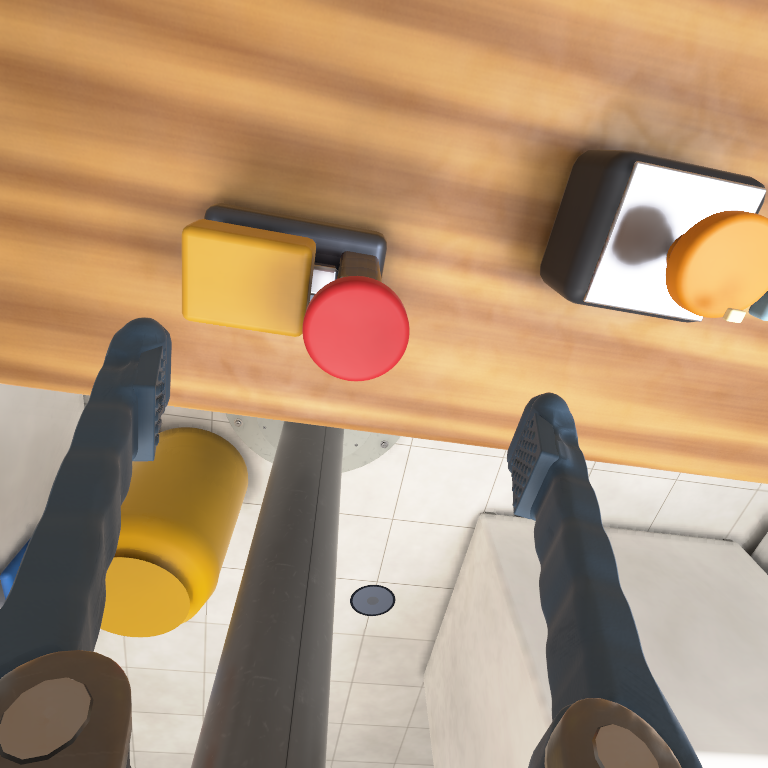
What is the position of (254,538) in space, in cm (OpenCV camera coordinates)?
(-21.8, 26.0, 81.1)

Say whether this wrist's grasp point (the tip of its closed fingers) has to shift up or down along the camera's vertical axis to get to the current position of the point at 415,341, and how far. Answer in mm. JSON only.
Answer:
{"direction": "up", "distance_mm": 37}

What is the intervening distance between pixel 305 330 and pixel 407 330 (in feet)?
0.160

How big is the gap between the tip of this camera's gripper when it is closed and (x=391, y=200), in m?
0.199

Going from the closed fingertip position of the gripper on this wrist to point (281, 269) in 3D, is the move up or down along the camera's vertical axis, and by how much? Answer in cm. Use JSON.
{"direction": "up", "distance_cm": 6.7}

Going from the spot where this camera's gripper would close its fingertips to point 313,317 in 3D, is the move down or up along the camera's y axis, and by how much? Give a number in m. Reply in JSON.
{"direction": "up", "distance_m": 0.035}

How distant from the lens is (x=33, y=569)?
3.02 inches

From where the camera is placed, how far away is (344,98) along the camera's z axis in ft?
0.982

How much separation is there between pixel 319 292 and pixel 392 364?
0.163 feet

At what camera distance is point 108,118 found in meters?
0.299

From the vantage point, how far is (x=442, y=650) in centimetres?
179.1

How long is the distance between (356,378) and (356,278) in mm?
49

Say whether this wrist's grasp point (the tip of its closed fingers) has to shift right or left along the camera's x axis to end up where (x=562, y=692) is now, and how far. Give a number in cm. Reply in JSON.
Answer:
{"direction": "right", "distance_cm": 4.6}

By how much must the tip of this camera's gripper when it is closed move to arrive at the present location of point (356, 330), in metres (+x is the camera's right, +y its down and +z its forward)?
(-0.002, -0.030, 0.053)

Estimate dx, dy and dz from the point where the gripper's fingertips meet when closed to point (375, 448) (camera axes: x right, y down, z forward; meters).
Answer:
(-0.014, 0.188, 1.256)

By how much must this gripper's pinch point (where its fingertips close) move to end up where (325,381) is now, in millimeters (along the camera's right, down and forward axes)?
(-35, -6, 210)

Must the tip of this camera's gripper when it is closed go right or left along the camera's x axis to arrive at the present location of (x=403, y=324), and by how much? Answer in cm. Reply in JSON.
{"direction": "right", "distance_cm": 2.1}

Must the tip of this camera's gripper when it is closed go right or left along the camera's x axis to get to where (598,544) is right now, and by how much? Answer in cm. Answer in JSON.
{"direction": "right", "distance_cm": 6.2}

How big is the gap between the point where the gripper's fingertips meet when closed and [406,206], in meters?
0.200

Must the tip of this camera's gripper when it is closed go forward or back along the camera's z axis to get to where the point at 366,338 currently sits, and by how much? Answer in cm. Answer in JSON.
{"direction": "forward", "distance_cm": 5.5}
